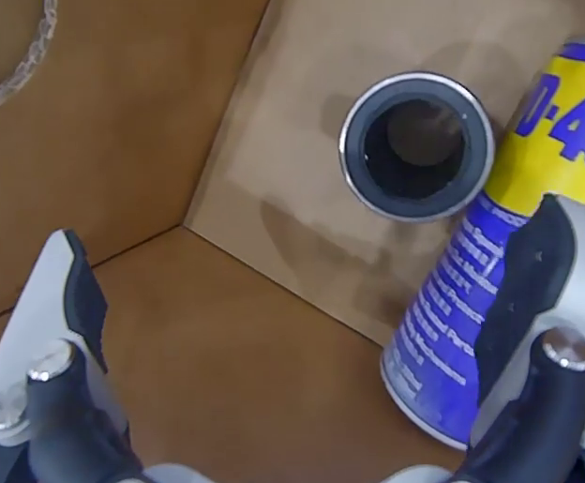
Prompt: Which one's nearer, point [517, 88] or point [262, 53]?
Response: point [517, 88]

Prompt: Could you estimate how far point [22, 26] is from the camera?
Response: approximately 11.0cm

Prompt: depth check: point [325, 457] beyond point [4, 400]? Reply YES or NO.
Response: YES

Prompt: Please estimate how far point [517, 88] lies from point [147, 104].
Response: approximately 15.7cm

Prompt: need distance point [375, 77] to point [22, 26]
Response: approximately 14.5cm

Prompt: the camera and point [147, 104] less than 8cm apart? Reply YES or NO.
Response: NO

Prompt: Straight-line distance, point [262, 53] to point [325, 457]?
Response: approximately 18.4cm

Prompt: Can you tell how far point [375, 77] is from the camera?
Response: approximately 20.5cm

